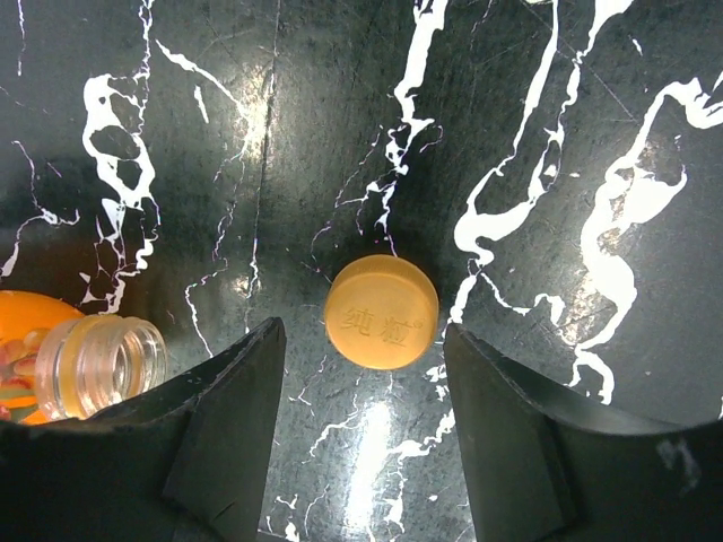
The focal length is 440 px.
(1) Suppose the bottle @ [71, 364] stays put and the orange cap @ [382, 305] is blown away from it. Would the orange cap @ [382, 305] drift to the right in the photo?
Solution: Yes.
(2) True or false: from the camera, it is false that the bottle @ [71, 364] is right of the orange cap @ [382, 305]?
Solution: True.
